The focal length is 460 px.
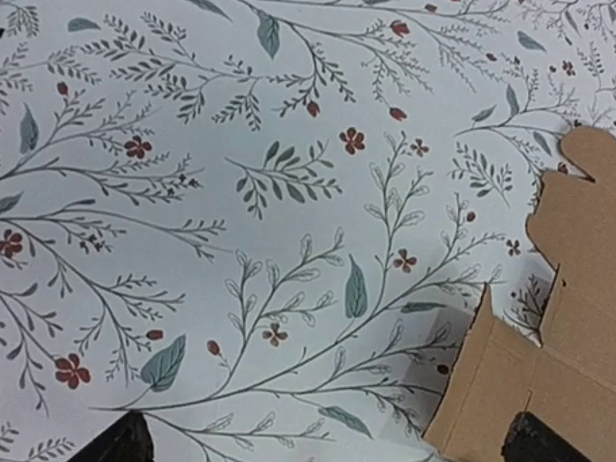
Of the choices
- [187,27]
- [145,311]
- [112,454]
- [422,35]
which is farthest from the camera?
[422,35]

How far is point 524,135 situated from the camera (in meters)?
0.314

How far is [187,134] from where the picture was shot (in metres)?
0.253

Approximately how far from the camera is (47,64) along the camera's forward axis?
0.791ft

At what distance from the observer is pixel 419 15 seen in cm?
31.7

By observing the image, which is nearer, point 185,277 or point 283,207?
point 185,277

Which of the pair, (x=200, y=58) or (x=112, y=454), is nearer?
(x=112, y=454)

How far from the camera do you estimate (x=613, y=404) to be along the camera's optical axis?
0.920 ft

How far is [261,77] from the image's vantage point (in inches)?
10.73

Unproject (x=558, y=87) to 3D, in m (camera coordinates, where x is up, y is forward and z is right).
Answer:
(0.121, 0.339, 0.214)

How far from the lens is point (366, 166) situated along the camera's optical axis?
0.275m

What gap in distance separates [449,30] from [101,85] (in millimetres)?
254

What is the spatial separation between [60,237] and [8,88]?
103mm

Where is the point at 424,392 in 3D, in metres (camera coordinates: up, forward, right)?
(-0.094, 0.250, 0.067)

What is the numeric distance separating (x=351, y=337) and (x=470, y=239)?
0.101 meters

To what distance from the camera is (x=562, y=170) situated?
0.317 m

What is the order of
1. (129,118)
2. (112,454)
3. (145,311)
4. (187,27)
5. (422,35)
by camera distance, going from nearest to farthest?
(112,454)
(145,311)
(129,118)
(187,27)
(422,35)

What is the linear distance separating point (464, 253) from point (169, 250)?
0.176 m

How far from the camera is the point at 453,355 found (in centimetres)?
26.0

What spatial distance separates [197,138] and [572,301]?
27.5 cm

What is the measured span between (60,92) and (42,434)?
192 mm

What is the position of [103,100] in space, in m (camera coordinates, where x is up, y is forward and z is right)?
(0.075, 0.245, -0.121)

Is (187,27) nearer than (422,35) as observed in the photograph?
Yes
